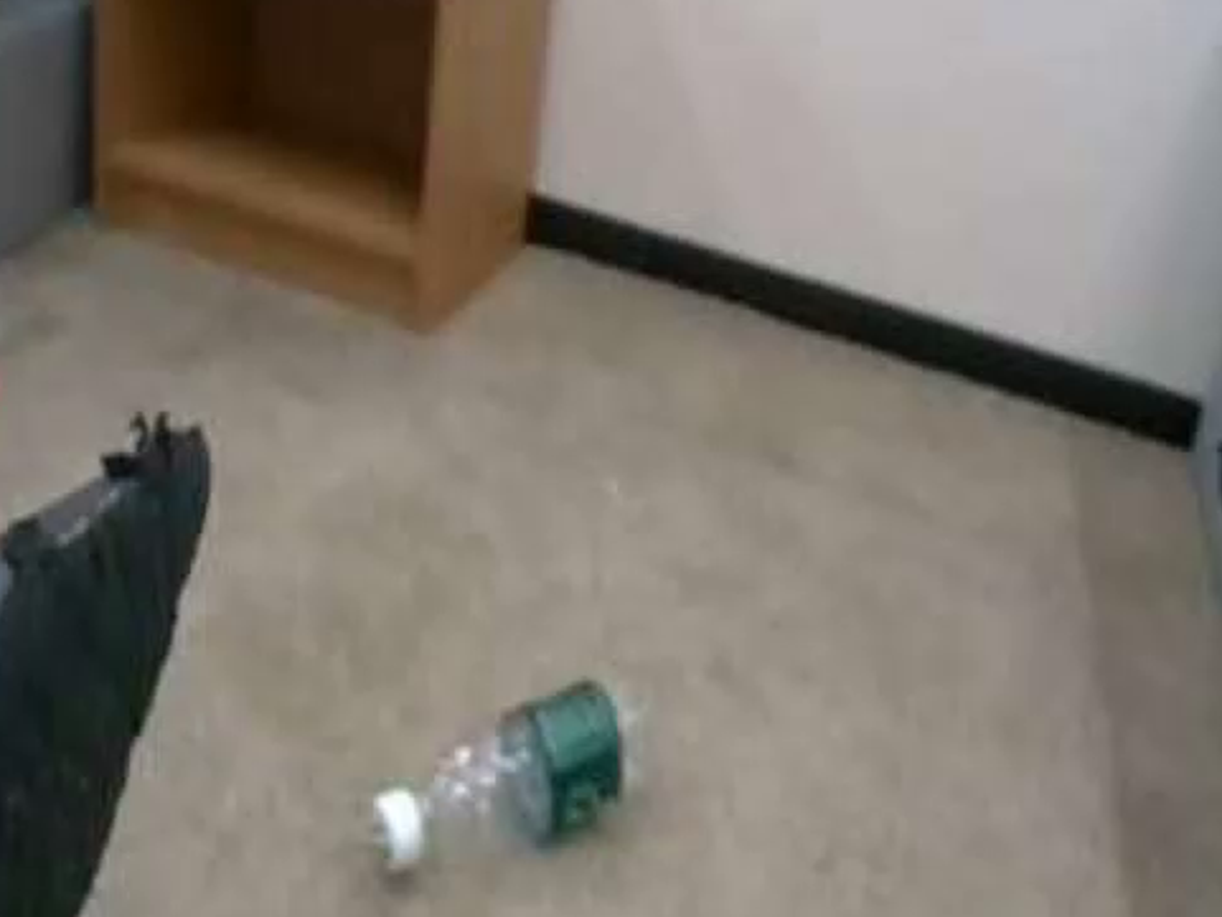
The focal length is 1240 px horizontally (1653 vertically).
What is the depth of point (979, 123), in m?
1.417
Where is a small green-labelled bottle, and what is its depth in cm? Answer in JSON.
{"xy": [562, 755], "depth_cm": 72.5}
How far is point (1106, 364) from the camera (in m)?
1.442
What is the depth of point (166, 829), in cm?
70.4
